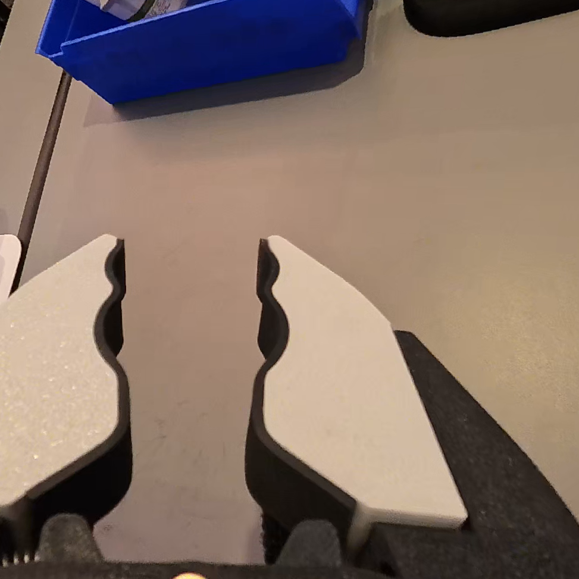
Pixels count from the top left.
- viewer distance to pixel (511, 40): 38 centimeters
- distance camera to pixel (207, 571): 5 centimeters
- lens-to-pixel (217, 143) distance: 44 centimeters
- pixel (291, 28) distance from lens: 38 centimeters
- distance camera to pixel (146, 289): 42 centimeters
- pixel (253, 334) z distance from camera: 37 centimeters
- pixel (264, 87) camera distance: 44 centimeters
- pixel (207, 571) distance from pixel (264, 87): 45 centimeters
